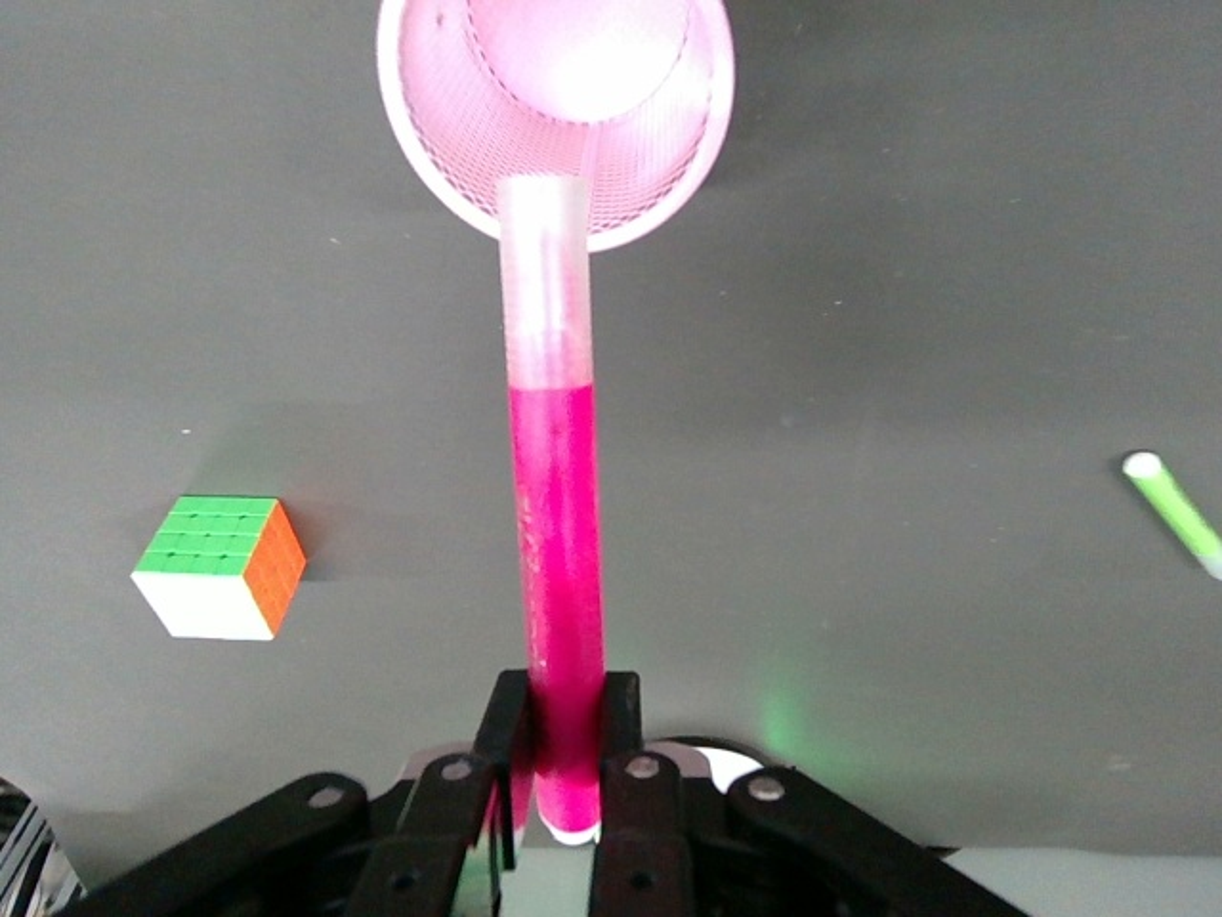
Operator: what length is the pink marker at 545,209
[cm] Number only.
Robot: 12.8
Operator: Quick check: width of the pink marker at 545,209 (cm)? Number only.
Robot: 1.5
Operator: Guess how far the pink marker at 545,209 is from the lens. [cm] Number only.
Robot: 11.9
